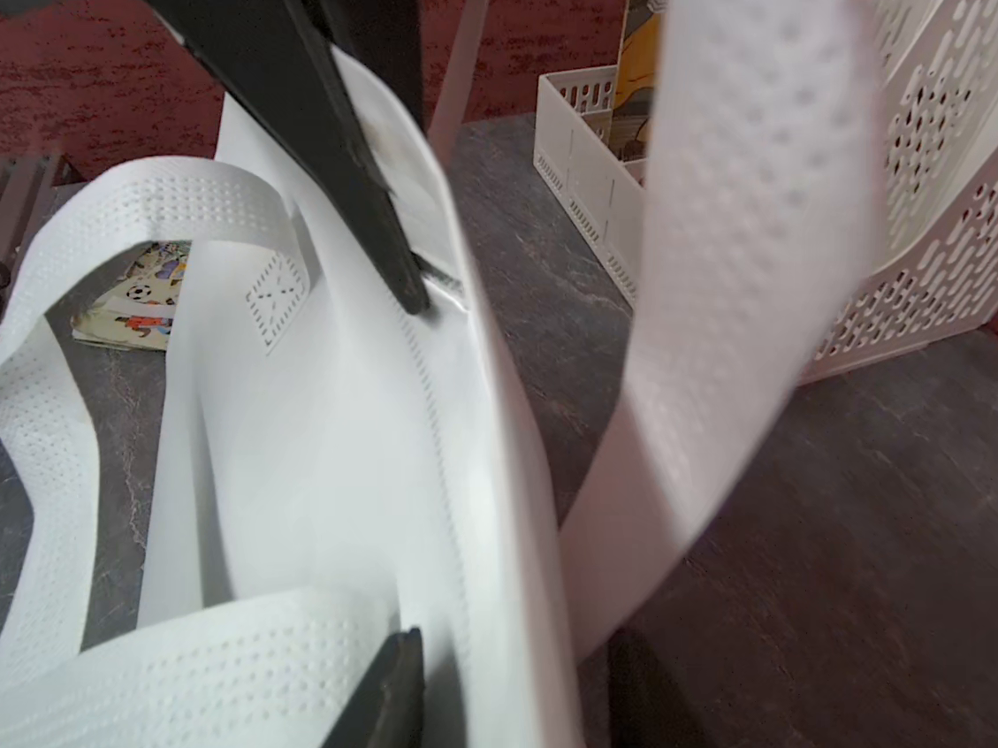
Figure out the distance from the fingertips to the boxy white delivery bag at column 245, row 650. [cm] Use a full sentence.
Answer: Right now, the boxy white delivery bag at column 245, row 650 is 4.5 cm from the gripper tips.
